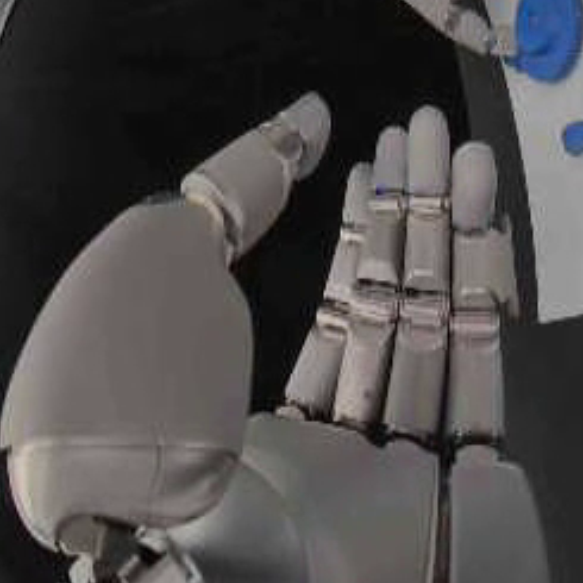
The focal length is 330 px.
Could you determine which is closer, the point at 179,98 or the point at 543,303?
the point at 543,303

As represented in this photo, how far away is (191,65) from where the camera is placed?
712 millimetres

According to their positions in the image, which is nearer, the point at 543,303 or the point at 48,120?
the point at 543,303

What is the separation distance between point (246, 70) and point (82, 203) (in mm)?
501

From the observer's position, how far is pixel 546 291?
0.199m

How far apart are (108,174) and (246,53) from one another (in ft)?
1.392

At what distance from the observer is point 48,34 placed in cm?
84.4

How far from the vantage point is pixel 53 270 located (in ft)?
2.326

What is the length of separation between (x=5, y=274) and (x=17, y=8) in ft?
3.650

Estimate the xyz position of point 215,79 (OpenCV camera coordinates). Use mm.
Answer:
(-181, -403, 694)

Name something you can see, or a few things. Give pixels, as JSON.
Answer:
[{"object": "blue gear", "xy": [548, 27]}]

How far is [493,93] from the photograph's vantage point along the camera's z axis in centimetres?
27.0

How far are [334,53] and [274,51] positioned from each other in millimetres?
142

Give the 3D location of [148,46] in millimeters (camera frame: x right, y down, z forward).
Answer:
(-400, -543, 746)

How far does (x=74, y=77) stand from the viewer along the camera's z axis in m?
0.784

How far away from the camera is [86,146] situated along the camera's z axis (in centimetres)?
73.7

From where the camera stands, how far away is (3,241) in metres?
0.748
